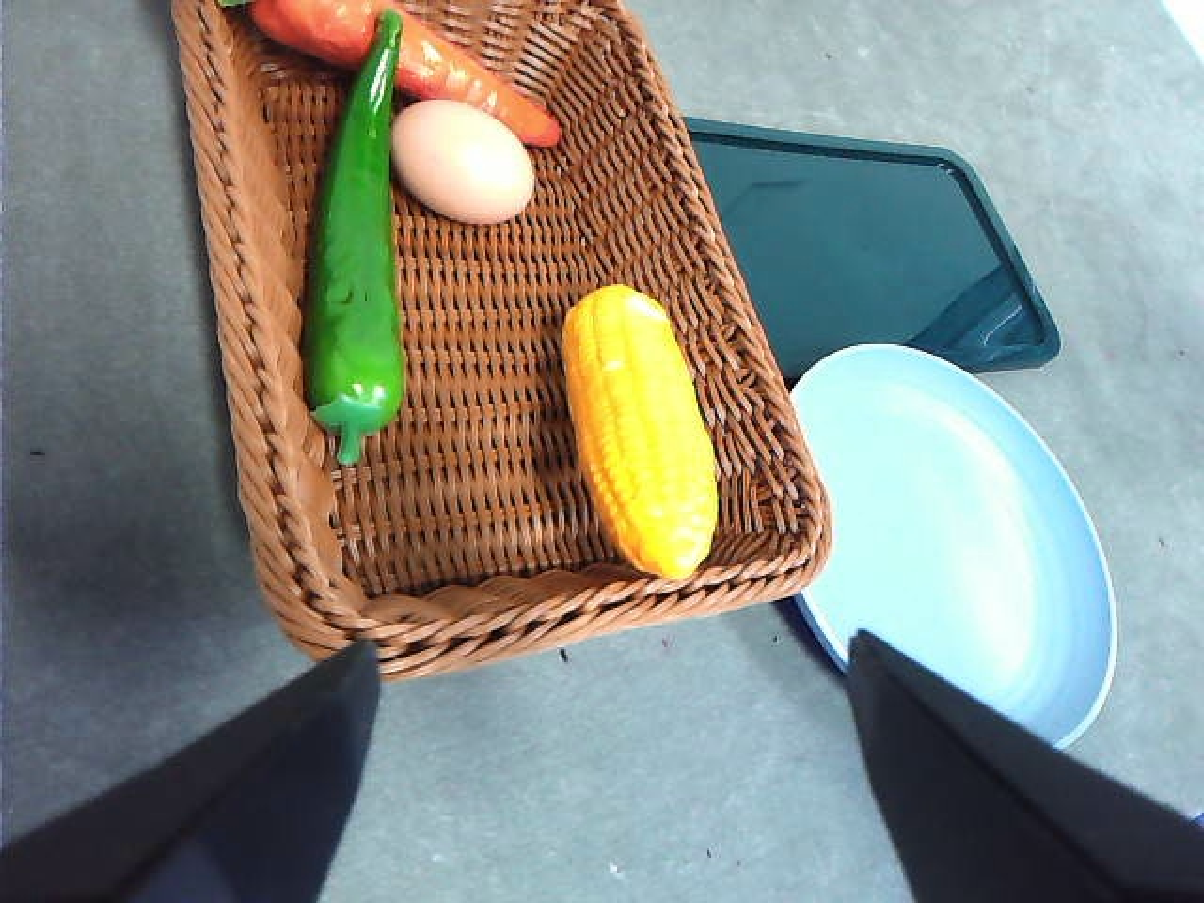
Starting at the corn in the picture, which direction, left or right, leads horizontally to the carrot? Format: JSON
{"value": "left"}
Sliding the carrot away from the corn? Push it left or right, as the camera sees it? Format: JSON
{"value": "left"}
